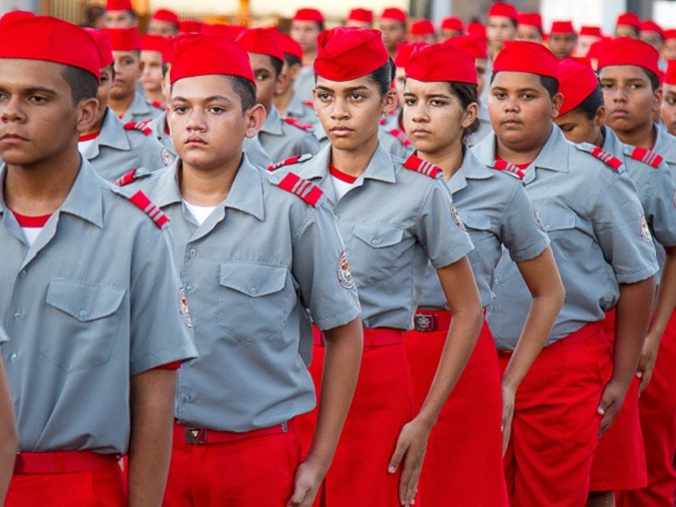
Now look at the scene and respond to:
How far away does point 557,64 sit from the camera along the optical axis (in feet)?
38.1

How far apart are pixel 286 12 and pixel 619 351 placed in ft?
117

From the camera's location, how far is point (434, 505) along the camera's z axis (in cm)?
1005

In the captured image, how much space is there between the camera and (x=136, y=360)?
6.13 m

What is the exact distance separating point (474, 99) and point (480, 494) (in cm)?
145

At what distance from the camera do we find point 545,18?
4763 cm

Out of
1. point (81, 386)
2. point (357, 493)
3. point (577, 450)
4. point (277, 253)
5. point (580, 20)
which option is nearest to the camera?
point (81, 386)

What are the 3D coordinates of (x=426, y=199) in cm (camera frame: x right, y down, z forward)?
(28, -17, 891)

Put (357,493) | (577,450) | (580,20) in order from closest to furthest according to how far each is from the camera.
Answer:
(357,493), (577,450), (580,20)

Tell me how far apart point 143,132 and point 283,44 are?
621cm

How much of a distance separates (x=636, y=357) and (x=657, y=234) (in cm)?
87

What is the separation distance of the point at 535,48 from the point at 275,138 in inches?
204

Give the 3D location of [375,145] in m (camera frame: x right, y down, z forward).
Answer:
(0.12, -0.35, 9.23)

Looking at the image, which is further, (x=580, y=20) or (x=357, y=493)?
(x=580, y=20)

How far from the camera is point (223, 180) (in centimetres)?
766

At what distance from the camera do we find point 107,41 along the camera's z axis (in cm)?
1329

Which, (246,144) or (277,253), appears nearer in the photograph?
(277,253)

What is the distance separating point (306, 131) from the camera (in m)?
16.5

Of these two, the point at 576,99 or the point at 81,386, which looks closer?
the point at 81,386

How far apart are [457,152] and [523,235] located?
1.62ft

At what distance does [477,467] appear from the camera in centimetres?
993

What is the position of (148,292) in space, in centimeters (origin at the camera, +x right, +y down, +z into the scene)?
(-41, 9, 611)

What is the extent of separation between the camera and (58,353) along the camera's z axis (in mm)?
5994
